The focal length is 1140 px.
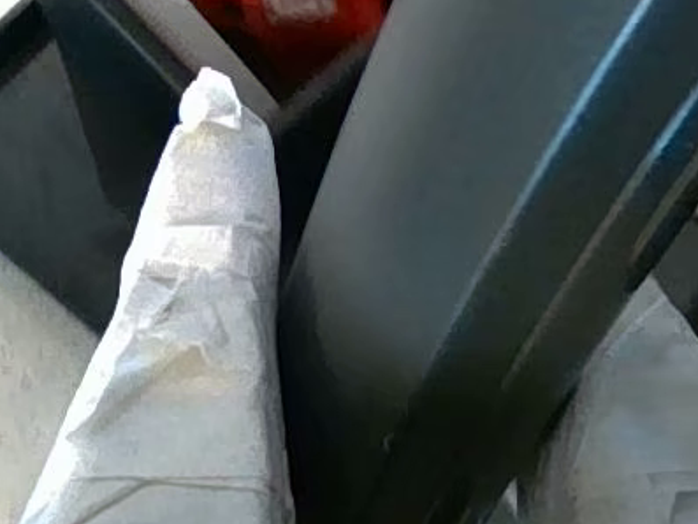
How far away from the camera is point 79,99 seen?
1.297 ft

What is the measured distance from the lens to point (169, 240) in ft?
0.32

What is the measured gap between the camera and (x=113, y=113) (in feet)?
1.27

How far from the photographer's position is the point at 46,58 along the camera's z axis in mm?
402

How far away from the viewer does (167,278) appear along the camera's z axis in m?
0.09

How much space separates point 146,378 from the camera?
0.284ft

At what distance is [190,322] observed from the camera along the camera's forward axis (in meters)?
0.09

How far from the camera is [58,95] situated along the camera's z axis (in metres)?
0.40

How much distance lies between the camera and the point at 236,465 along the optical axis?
8.1cm
